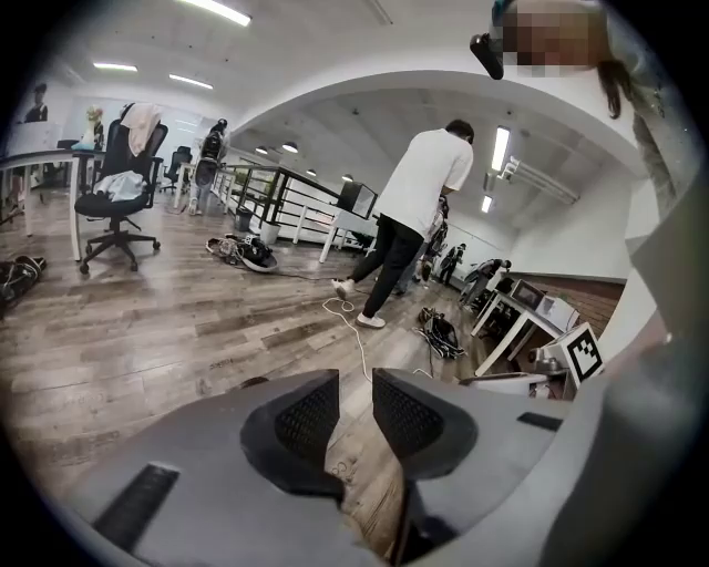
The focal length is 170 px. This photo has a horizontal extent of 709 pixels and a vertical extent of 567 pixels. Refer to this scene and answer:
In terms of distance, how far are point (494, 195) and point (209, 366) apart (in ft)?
19.00

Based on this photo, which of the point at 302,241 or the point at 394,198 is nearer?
the point at 394,198

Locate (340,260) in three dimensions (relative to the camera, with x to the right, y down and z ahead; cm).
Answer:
(-24.4, -40.0, 270.8)

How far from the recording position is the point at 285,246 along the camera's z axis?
2.24 m

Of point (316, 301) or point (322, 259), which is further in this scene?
point (322, 259)

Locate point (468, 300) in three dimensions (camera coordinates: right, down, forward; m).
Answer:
(2.757, 0.382, 3.642)

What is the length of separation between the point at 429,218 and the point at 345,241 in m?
2.93

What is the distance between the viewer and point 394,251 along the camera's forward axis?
109.8 centimetres

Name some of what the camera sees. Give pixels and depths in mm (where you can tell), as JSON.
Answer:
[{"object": "white desk", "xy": [52, 157]}, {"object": "monitor", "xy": [358, 199], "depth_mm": 2425}, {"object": "swivel chair", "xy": [102, 205]}]

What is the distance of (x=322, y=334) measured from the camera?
1.02 meters

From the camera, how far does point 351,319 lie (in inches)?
51.85

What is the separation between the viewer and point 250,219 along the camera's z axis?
83.51 inches

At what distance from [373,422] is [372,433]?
5.5 cm

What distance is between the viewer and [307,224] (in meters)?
2.83

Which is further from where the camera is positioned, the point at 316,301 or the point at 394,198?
the point at 316,301

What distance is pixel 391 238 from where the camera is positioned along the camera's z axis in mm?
1223

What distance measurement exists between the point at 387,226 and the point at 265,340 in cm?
108.6

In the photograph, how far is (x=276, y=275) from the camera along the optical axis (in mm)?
1436
